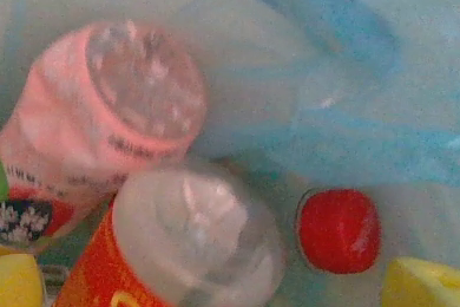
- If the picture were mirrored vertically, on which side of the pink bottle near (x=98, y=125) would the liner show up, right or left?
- Right.
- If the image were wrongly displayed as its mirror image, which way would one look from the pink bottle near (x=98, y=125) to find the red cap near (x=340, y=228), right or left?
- Left.
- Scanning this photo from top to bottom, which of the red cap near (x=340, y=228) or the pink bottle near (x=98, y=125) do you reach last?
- The red cap.
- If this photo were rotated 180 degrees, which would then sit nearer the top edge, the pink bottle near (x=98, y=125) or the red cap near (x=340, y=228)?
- The red cap.
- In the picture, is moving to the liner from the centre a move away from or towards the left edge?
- Away from.
